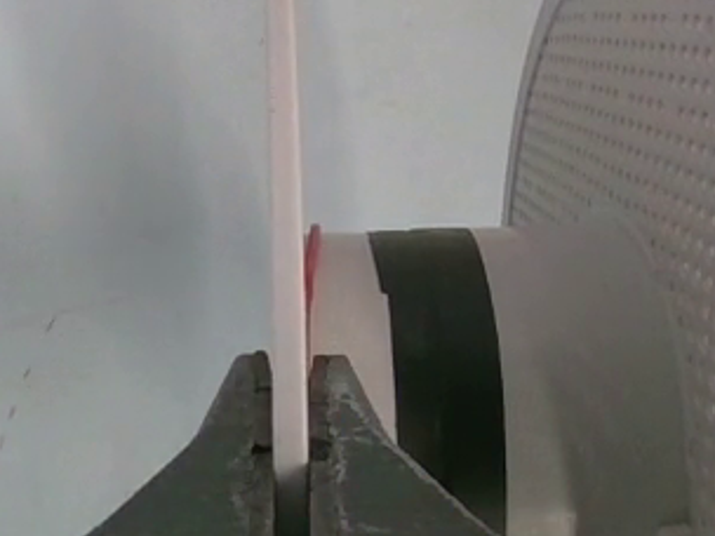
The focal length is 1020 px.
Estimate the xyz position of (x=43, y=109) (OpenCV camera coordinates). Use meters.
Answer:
(-0.123, -0.062, 0.389)

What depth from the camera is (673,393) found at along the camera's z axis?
0.521ft

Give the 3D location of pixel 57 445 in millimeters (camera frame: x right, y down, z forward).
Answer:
(-108, 63, 358)

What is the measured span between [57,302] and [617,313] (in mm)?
256

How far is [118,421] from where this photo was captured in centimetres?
36.5

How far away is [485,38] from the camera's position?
437 mm

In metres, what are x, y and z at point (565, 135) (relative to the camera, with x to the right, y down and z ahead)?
(0.042, -0.027, 0.209)

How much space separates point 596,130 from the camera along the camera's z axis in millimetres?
194

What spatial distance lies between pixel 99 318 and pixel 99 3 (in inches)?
5.15

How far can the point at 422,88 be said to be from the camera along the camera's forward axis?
1.396 feet

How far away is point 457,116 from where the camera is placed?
0.425 meters

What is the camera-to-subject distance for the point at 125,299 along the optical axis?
37.7 cm

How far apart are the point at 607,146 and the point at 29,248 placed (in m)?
0.252

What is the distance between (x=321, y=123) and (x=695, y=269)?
272 mm

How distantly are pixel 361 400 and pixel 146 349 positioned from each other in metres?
0.262

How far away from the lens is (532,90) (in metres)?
0.230

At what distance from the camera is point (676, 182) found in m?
0.161
